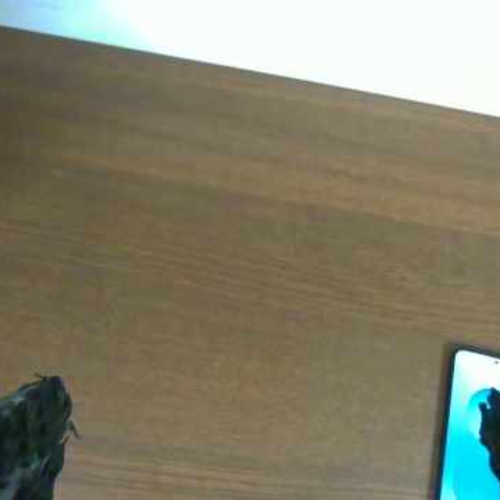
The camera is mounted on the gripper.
The along-axis distance from the fingertips to the phone works out to 231 millimetres.
To line the gripper up with the phone, it needs to move 171 millimetres to the right.
